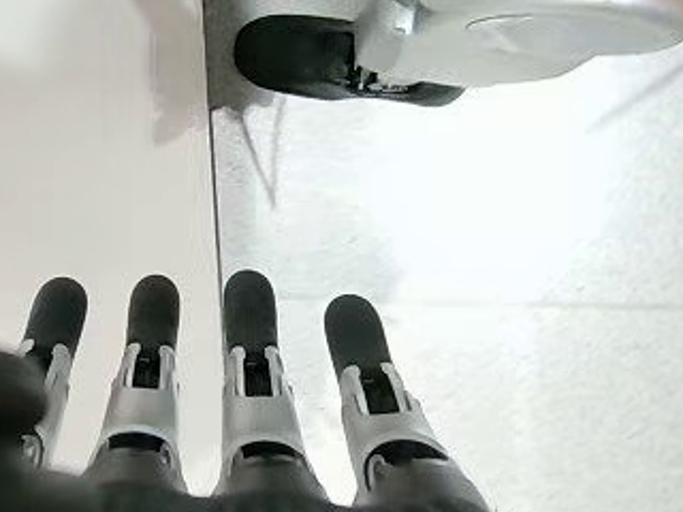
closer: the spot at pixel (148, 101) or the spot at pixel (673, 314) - The spot at pixel (148, 101)
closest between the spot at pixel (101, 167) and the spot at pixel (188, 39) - The spot at pixel (101, 167)
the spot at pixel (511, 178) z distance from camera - 57.9 cm
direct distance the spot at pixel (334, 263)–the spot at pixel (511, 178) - 15.3 cm
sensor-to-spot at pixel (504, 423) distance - 62.6 cm
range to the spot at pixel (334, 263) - 59.1 cm
